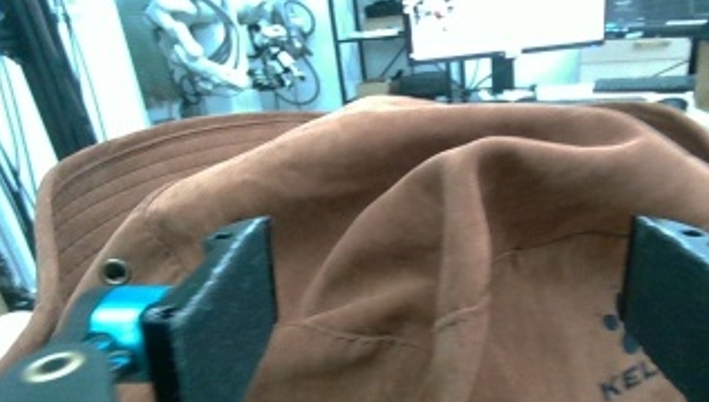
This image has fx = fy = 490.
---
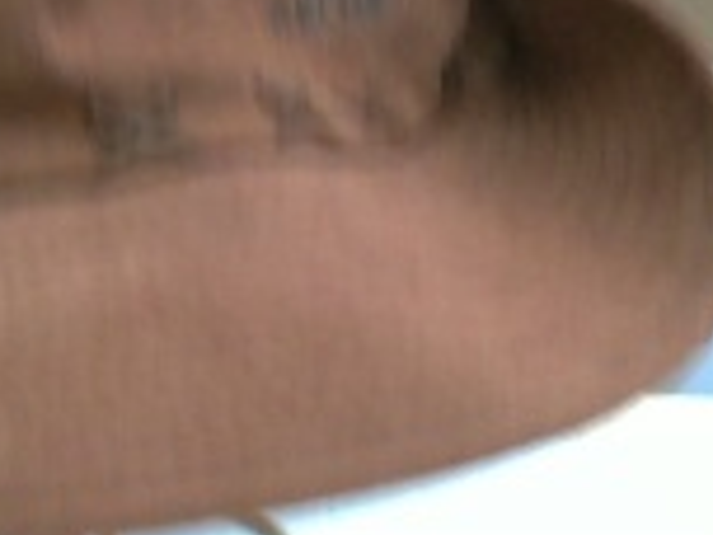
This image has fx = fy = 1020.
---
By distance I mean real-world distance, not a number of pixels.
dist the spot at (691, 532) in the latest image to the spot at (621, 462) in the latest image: 5 centimetres
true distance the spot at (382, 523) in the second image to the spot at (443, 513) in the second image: 3 centimetres
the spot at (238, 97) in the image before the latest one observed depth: 288 centimetres
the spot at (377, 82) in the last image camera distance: 25 centimetres
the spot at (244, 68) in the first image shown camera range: 284 centimetres
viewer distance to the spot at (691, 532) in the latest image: 43 centimetres
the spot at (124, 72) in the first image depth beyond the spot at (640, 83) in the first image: 79 centimetres
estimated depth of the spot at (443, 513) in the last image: 43 centimetres
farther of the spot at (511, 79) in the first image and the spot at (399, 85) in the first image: the spot at (399, 85) in the first image
